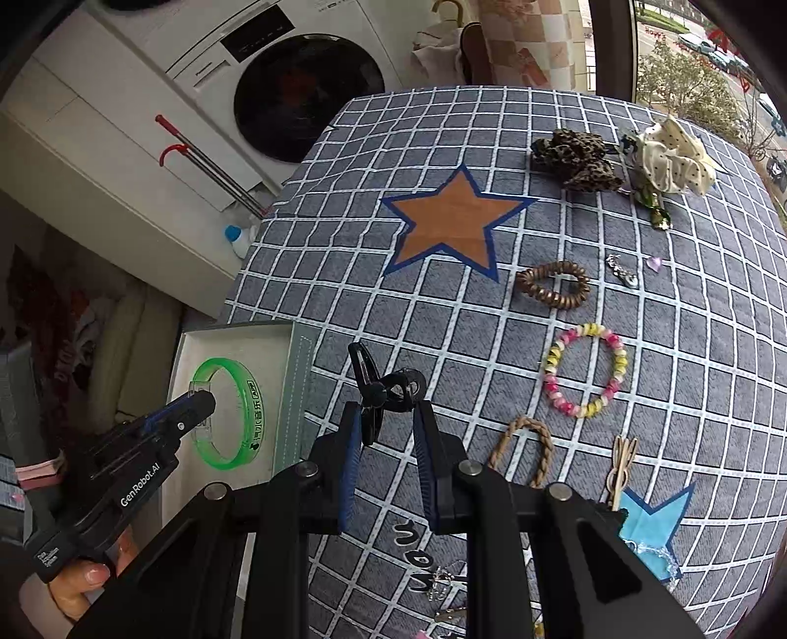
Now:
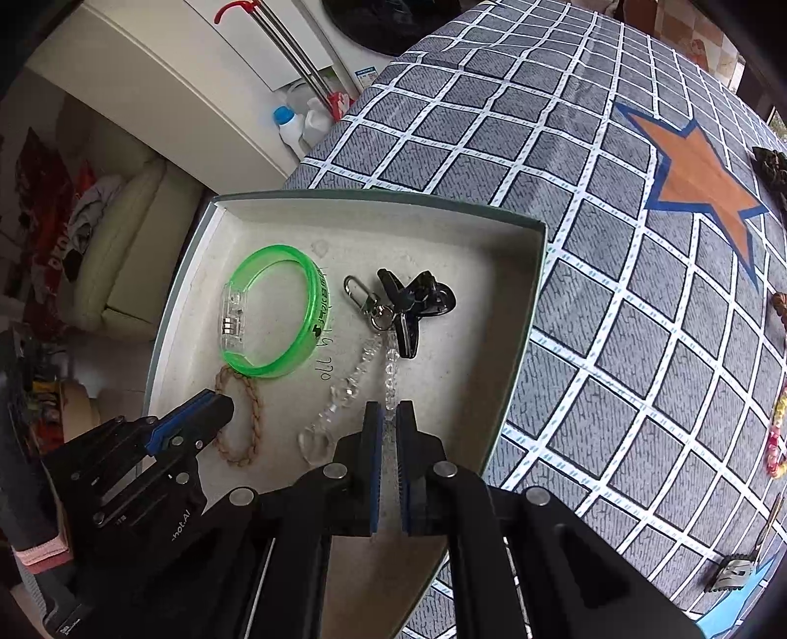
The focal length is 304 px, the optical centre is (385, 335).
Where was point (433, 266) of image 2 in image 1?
[275, 349]
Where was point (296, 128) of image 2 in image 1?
[245, 242]
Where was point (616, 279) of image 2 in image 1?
[356, 328]
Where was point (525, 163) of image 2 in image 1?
[317, 279]
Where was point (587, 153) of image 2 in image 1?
[351, 255]
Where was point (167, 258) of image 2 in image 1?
[162, 367]
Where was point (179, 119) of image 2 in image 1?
[150, 251]
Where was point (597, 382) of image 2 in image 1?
[348, 384]
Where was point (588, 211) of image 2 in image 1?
[344, 295]
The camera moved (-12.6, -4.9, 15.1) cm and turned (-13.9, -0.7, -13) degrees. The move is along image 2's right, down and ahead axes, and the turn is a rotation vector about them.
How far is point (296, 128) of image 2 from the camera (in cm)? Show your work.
Match in image 1: (245, 242)
Lens distortion: too large to triangulate
Depth by eye ≈ 77.1 cm
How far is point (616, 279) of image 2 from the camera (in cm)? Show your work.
Match in image 1: (356, 328)
Lens distortion: too large to triangulate
Depth by eye ≈ 11.4 cm
